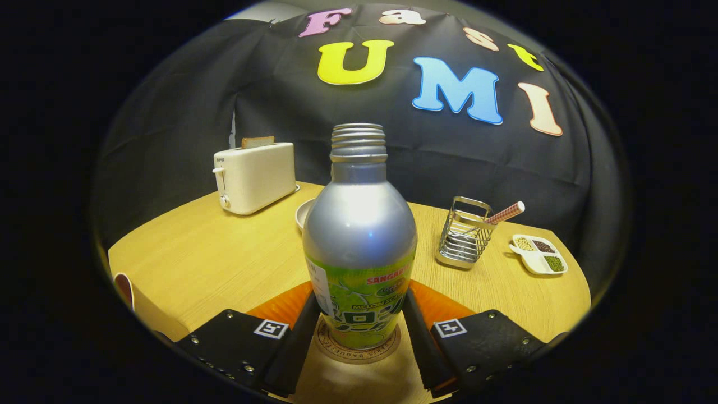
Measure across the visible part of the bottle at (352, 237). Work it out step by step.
Real size ≈ 5.6 cm
Edge pixels: (304, 248), (415, 224)
Apparent size = sqrt((415 - 304)^2 + (248 - 224)^2) = 114 px
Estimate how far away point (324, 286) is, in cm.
8.8
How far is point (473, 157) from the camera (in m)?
0.50
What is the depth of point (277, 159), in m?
0.43
